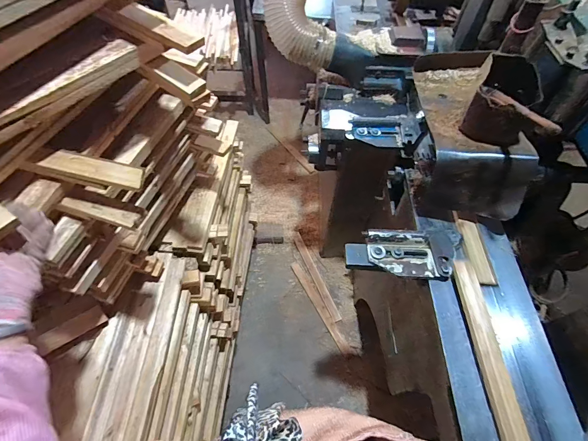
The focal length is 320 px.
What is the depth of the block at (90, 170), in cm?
49.4
